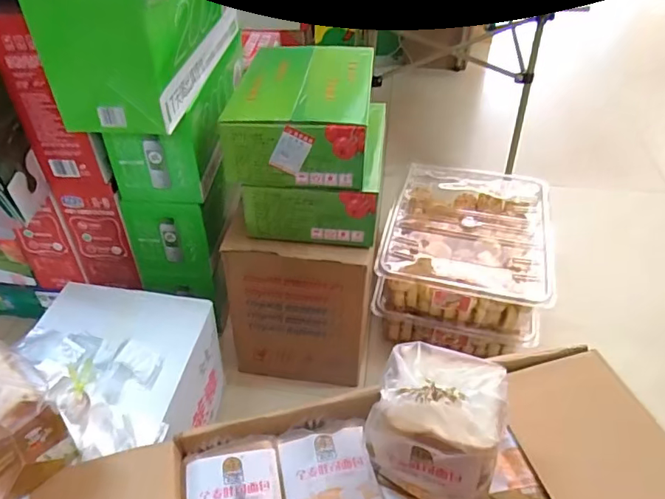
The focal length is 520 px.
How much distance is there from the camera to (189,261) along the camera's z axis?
982mm

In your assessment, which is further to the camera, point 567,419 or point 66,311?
point 66,311

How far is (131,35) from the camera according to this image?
0.653 meters

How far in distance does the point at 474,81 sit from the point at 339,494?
1.993 meters

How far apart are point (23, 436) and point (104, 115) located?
17.21 inches

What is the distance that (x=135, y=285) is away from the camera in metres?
1.052

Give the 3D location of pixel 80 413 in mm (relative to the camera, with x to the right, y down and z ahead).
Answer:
(-342, 223, 675)

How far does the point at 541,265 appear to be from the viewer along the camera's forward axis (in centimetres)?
95.6

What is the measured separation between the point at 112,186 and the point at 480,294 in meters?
0.678

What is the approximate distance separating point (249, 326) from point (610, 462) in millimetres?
573

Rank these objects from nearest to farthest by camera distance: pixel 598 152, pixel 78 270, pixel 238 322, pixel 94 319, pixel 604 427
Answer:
1. pixel 604 427
2. pixel 94 319
3. pixel 238 322
4. pixel 78 270
5. pixel 598 152

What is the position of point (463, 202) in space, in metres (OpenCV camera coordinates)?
(0.289, -0.104, 1.174)

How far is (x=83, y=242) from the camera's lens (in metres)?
0.970

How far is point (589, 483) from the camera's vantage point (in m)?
0.666

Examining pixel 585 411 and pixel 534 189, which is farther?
pixel 534 189

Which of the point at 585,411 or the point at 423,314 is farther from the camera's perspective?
the point at 423,314

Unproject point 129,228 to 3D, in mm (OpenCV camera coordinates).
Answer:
(-378, -39, 934)

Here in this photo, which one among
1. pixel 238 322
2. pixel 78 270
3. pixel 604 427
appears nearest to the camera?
pixel 604 427

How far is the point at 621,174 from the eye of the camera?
1650 mm

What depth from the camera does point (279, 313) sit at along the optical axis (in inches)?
35.39

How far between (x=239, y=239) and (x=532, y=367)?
19.01 inches

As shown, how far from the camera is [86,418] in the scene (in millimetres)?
686

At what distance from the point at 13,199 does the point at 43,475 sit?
42.0 centimetres
